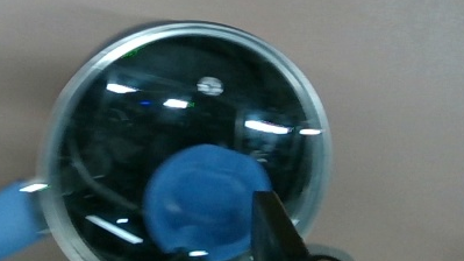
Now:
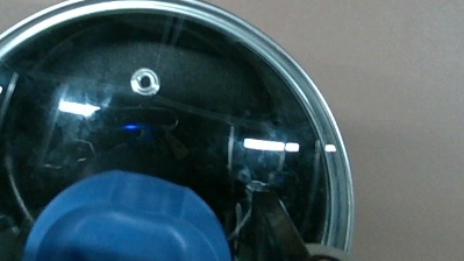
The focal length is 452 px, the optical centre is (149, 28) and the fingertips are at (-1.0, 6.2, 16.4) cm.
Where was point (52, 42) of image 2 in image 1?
[147, 51]
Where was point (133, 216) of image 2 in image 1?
[213, 172]
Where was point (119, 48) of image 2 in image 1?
[189, 56]
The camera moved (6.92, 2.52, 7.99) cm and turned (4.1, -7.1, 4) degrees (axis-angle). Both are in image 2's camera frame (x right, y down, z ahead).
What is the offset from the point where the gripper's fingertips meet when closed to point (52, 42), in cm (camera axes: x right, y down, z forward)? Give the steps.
Same point in image 1: (147, 51)
Lens distortion: small
Without the rotation = (147, 51) rotated by (-4.1, 7.1, -4) degrees = (206, 82)
Shift in x = 206 - 52 = 154 px
Pixels from centre = 206 - 149 = 57 px
Depth = (focal length * move right - pixels from centre * move ahead) / shift = (452 * 6.92 - 57 * 7.99) / 154 = (3127.84 - 455.43) / 154 = 2672.41 / 154 = 17.4 cm
Right of the camera = (x - centre x) * depth / focal length = (52 - 149) * 17.4 / 452 = -3.7 cm
Down from the camera = (y - centre y) * depth / focal length = (42 - 28) * 17.4 / 452 = 0.5 cm
From the fingertips = (right, down, depth) - fingertips = (-3.7, 0.5, 17.4) - (-1.0, 6.2, 16.4) = (-2.7, -5.7, 1.0) cm
If I closed now, would that point be between the fingertips? no
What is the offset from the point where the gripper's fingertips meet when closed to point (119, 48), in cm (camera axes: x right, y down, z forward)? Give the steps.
Same point in image 1: (189, 56)
Lens distortion: small
Without the rotation = (189, 56) rotated by (-4.1, 7.1, -4) degrees = (250, 85)
Shift in x = 250 - 119 = 131 px
Pixels from centre = 250 - 149 = 101 px
Depth = (focal length * move right - pixels from centre * move ahead) / shift = (452 * 6.92 - 101 * 7.99) / 131 = (3127.84 - 806.99) / 131 = 2320.85 / 131 = 17.7 cm
Right of the camera = (x - centre x) * depth / focal length = (119 - 149) * 17.7 / 452 = -1.2 cm
Down from the camera = (y - centre y) * depth / focal length = (48 - 28) * 17.7 / 452 = 0.8 cm
From the fingertips = (right, down, depth) - fingertips = (-1.2, 0.8, 17.7) - (-1.0, 6.2, 16.4) = (-0.2, -5.4, 1.3) cm
If I closed now, would that point be between the fingertips? no
